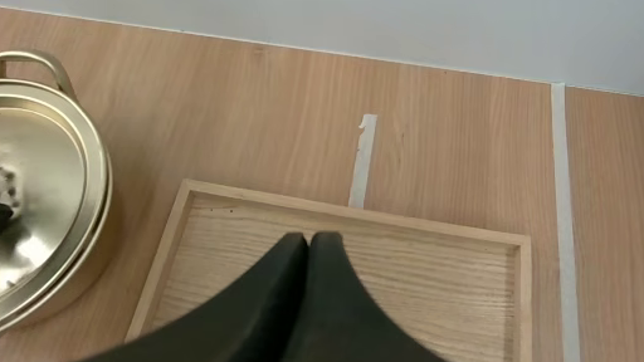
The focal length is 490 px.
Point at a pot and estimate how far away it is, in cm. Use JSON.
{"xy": [35, 192], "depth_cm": 30.7}
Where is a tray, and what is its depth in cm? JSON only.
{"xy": [340, 204], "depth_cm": 38.5}
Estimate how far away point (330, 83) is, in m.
0.439
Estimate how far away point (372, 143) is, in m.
0.411
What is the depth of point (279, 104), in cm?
42.7
